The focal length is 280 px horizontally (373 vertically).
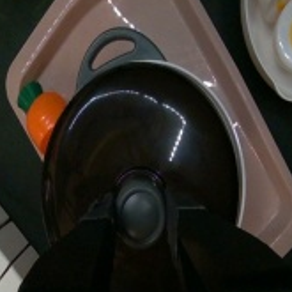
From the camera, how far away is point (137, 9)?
0.231 meters

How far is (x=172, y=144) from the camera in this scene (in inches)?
5.52

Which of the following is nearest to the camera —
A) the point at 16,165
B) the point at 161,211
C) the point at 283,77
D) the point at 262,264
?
the point at 262,264

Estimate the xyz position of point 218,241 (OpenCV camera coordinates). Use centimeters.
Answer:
(2.4, 2.3, 9.1)

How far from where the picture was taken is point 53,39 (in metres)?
0.228

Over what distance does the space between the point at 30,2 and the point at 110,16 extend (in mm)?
71

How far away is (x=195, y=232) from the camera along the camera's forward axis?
0.319 feet

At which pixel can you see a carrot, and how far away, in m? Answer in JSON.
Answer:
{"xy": [46, 116], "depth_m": 0.205}

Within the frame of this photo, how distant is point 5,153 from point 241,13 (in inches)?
8.28

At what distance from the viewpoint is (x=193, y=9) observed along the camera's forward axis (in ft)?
0.721

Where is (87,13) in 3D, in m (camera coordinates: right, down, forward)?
(-0.048, -0.082, 0.232)

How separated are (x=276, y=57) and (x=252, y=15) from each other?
0.028 m

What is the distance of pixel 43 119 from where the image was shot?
0.671 feet

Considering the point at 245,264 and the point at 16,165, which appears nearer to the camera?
the point at 245,264

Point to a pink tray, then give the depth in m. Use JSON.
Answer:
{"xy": [266, 161], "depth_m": 0.226}

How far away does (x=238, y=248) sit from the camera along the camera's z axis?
0.086 m

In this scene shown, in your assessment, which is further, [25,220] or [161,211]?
[25,220]

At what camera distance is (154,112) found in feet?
0.460

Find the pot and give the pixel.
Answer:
[121, 52]

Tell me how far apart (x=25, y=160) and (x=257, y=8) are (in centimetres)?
20.5
